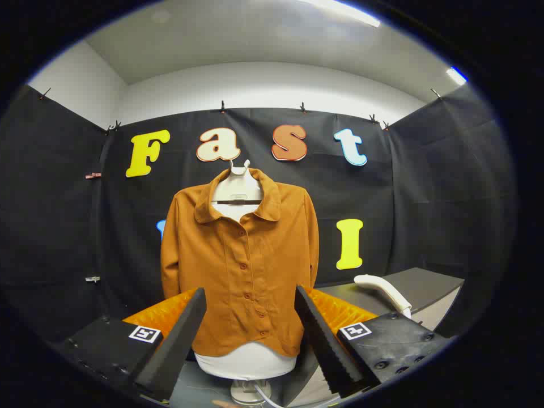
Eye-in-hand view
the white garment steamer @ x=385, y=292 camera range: 16 inches
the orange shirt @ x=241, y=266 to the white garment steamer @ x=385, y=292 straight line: 17 inches
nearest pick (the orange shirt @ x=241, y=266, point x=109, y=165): the orange shirt @ x=241, y=266
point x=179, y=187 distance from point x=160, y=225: 10 inches
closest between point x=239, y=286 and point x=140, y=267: point x=239, y=286
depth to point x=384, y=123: 45 inches
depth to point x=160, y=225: 33 inches
